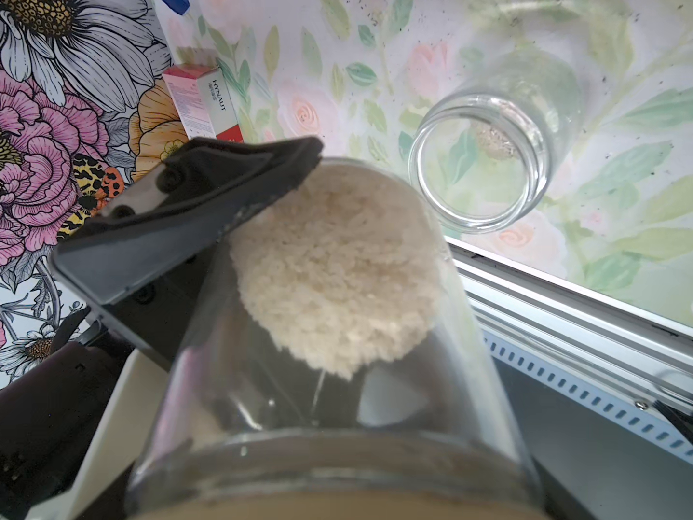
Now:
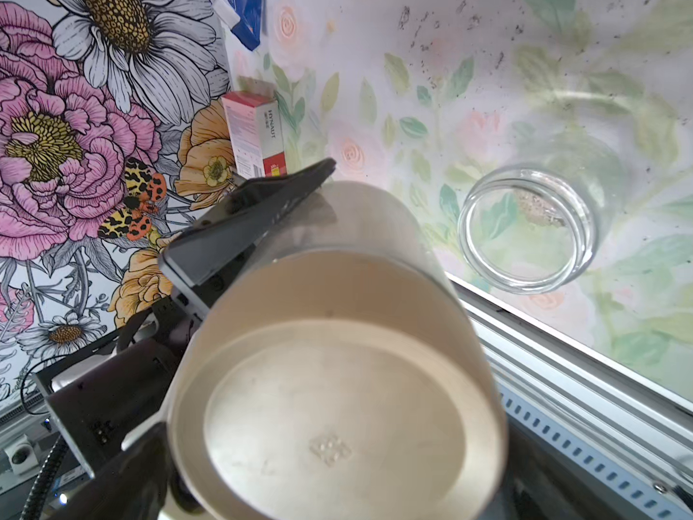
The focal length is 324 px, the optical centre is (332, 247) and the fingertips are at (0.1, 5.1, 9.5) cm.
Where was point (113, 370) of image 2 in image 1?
[26, 387]
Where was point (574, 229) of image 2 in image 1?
[524, 156]
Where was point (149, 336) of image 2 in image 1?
[88, 339]
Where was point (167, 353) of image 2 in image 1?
[99, 355]
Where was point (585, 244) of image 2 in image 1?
[538, 171]
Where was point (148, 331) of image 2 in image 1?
[90, 333]
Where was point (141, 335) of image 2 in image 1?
[80, 339]
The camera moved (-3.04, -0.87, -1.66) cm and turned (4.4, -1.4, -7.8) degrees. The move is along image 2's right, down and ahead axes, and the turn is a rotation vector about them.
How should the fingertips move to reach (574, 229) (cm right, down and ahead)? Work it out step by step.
Match in image 1: (524, 156)
Lens distortion: small
With the camera's turn undone = (524, 156) rotated by (-4.4, 1.4, 7.8) degrees = (541, 208)
Parallax in x = 541 - 574 = -33 px
Pixels from centre = 541 - 332 = 209 px
Depth = (focal length × move right - pixels from centre × move ahead) / parallax = (324 × (-3.04) - 209 × (-1.66)) / (-33) = (-984.96 - (-346.94)) / (-33) = -638.02 / (-33) = 19.3 cm
Right of the camera = (x - centre x) × depth / focal length = (574 - 332) × 19.3 / 324 = 14.4 cm
Down from the camera = (y - centre y) × depth / focal length = (229 - 247) × 19.3 / 324 = -1.1 cm
From the fingertips = (right, down, depth) - fingertips = (14.4, -1.1, 19.3) - (0.1, 5.1, 9.5) = (14.3, -6.2, 9.8) cm
If I closed now, would that point be between the fingertips? no
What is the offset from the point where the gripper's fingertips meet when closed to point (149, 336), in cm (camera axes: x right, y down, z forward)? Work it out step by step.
Match in image 1: (88, 339)
Lens distortion: small
With the camera's turn undone = (88, 339) rotated by (-4.4, 1.4, 7.8) degrees = (83, 331)
Parallax in x = 83 - 149 = -66 px
Pixels from centre = 83 - 332 = -249 px
Depth = (focal length × move right - pixels from centre × move ahead) / parallax = (324 × (-3.04) - (-249) × (-1.66)) / (-66) = (-984.96 - 413.34) / (-66) = -1398.3 / (-66) = 21.2 cm
Right of the camera ≈ -12.0 cm
Down from the camera ≈ 5.4 cm
From the fingertips = (right, down, depth) - fingertips = (-12.0, 5.4, 21.2) - (0.1, 5.1, 9.5) = (-12.1, 0.3, 11.7) cm
If I closed now, would that point be between the fingertips? no
